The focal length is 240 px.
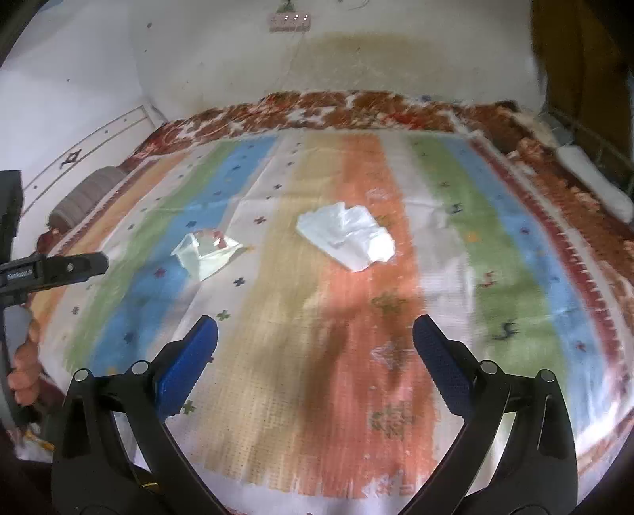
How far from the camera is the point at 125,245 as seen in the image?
400mm

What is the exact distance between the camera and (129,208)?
529 mm

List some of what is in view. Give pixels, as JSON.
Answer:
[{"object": "white pillow", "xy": [594, 178]}]

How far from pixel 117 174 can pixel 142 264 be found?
0.731 m

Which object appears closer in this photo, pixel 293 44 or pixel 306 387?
pixel 306 387

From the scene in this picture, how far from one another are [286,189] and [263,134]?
0.431 metres

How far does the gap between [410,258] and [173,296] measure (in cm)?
32.7

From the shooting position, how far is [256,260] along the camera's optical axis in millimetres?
331

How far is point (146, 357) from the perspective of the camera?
225 mm

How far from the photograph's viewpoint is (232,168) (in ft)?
1.896

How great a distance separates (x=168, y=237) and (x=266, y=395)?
1.130ft

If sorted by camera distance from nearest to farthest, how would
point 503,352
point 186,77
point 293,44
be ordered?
point 503,352 → point 293,44 → point 186,77

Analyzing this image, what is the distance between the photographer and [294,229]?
1.194 feet

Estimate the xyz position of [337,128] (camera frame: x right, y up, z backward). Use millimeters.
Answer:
(77, 404, -734)

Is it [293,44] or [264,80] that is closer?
[293,44]

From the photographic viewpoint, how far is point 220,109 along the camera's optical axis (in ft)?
3.322

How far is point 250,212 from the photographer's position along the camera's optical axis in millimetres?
413

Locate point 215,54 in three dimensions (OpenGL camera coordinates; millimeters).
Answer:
(-488, 970, -829)
